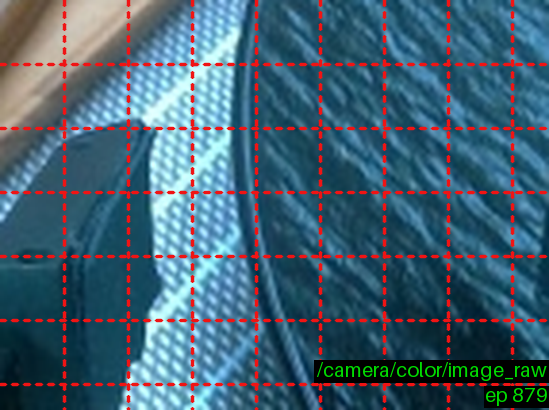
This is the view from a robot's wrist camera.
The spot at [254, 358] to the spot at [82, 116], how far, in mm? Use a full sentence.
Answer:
distance from the spot at [254, 358] to the spot at [82, 116] is roughly 51mm
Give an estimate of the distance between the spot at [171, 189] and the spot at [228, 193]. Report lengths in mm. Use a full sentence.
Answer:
From the spot at [171, 189] to the spot at [228, 193] it is 9mm.
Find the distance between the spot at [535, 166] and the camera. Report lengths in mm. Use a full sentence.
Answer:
The scene depth at the spot at [535, 166] is 129mm.
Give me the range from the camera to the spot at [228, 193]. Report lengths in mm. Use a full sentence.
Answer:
From the lens, the spot at [228, 193] is about 137mm away.
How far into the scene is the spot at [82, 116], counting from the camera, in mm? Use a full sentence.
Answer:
The spot at [82, 116] lies at roughly 142mm from the camera.
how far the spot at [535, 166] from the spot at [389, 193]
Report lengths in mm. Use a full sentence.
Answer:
Going straight from the spot at [535, 166] to the spot at [389, 193] covers 26mm.
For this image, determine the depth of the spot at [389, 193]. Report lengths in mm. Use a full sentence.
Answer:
The spot at [389, 193] is at a depth of 119mm.
